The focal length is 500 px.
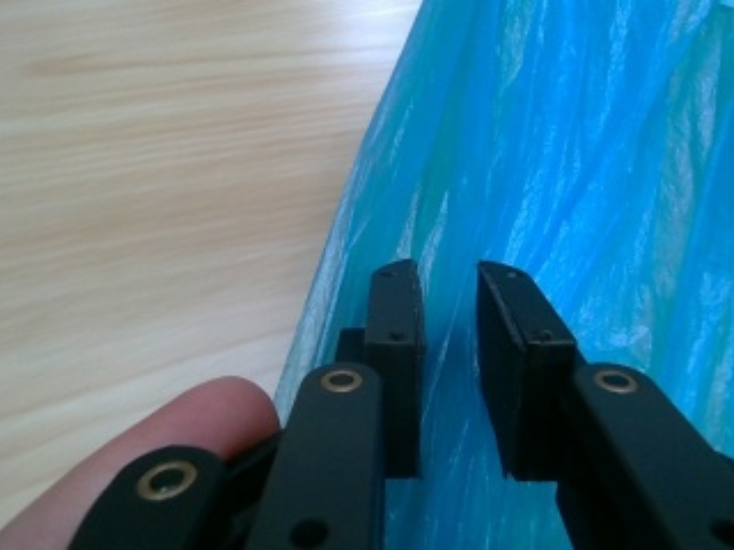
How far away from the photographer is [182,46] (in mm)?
161

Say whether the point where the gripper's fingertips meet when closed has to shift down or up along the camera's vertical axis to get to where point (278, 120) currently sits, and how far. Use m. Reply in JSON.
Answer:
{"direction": "up", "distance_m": 0.052}

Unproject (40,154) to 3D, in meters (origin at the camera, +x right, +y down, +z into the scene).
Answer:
(-0.090, -0.033, 0.143)

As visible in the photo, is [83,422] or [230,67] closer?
[83,422]

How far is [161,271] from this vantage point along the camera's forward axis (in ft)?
0.411

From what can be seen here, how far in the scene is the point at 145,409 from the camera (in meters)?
0.111

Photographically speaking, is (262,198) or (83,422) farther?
(262,198)

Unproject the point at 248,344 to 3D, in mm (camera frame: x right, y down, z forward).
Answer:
(-27, 16, 116)

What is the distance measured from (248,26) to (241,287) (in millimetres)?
94

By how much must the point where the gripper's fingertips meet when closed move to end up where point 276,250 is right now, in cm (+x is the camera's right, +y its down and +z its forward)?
(-4.0, -1.4, 1.4)

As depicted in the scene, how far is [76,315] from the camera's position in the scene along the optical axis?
121 millimetres

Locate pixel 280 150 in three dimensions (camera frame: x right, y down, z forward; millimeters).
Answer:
(-24, -35, 141)

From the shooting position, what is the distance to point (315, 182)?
136 millimetres

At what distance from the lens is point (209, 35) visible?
16.3cm

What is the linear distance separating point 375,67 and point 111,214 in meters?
0.087

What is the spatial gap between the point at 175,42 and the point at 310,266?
0.322ft

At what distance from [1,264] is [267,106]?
7.9 centimetres

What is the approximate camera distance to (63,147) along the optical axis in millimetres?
144

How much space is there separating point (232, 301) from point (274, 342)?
0.055ft

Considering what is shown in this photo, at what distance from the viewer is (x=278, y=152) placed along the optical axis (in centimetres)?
14.1

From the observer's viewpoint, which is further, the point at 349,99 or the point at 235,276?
the point at 349,99

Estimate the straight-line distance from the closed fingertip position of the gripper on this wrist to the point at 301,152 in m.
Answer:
0.062

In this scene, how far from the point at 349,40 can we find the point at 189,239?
0.084 meters

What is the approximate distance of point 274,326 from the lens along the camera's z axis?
11.5 centimetres
